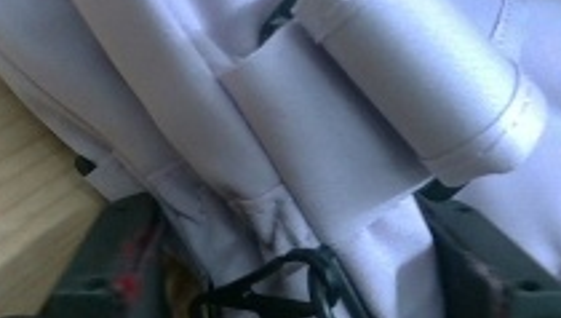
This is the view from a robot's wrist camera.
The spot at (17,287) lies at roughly 9.5 centimeters from the camera.
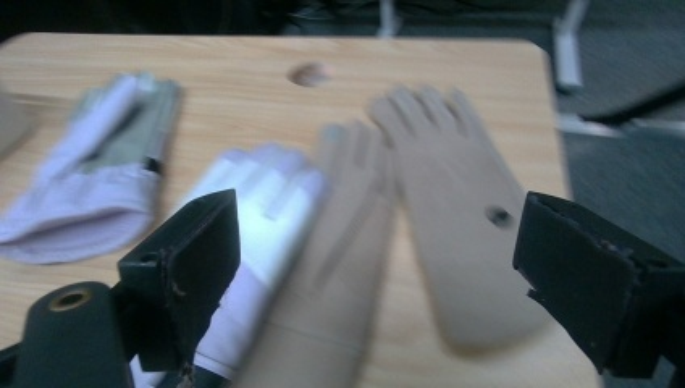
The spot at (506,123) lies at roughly 31.3 centimeters from the camera.
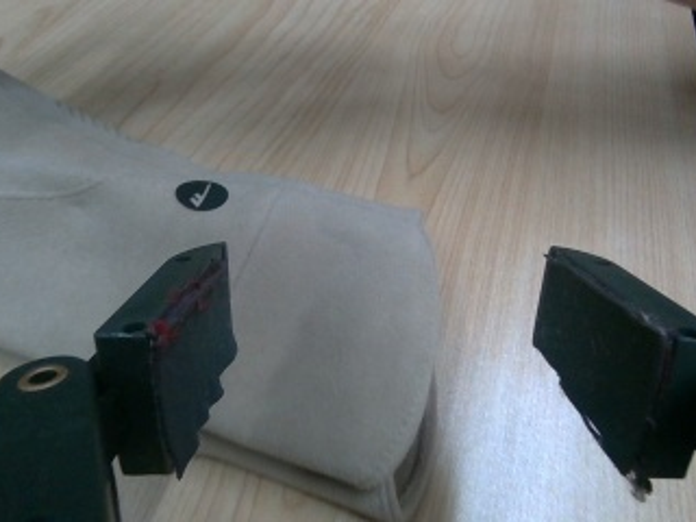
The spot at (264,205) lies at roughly 12.5 centimeters from the camera.
